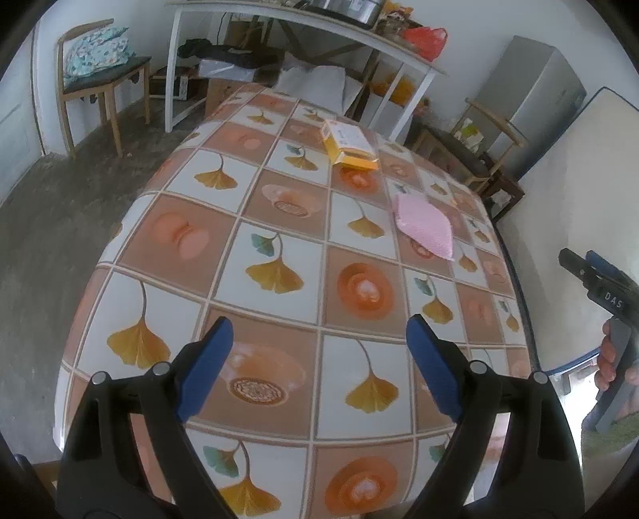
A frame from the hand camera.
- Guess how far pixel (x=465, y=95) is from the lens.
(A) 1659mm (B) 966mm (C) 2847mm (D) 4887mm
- A
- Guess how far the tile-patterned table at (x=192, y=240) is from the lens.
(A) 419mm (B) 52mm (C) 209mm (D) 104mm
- C
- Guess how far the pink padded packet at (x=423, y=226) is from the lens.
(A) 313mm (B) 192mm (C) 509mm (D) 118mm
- A
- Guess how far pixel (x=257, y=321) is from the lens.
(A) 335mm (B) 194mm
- B
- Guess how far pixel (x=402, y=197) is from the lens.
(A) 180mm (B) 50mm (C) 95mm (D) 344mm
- D
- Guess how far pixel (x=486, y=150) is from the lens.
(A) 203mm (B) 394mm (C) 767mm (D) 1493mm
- D
